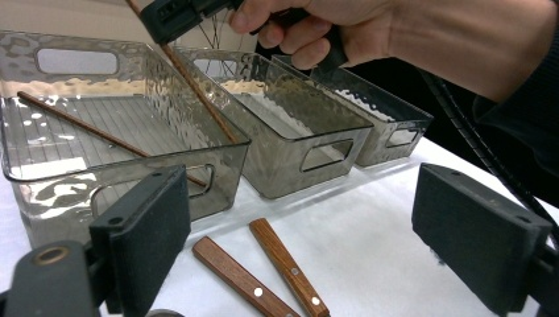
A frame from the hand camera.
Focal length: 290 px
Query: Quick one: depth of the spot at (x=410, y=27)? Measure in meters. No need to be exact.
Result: That's 0.18 meters.
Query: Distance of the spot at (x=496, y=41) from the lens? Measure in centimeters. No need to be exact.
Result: I'd estimate 17 centimeters.
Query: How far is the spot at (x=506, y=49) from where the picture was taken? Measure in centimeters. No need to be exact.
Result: 17 centimeters.
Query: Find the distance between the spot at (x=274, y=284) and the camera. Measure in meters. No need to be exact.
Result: Depth: 0.22 meters.
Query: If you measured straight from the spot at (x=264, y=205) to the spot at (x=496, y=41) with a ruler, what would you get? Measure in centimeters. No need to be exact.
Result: About 22 centimeters apart.
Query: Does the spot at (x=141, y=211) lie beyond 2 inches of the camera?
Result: yes
